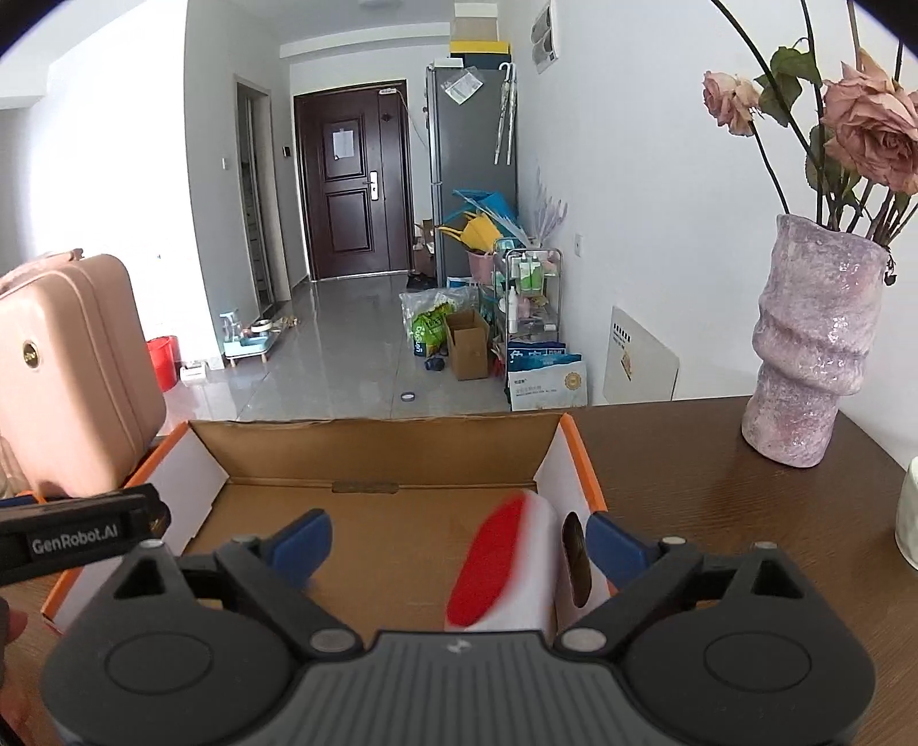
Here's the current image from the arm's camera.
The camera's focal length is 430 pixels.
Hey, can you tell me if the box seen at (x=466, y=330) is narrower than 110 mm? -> no
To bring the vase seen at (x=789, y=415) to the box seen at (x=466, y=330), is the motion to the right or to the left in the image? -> left
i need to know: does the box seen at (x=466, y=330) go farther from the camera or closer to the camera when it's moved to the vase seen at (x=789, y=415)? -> closer
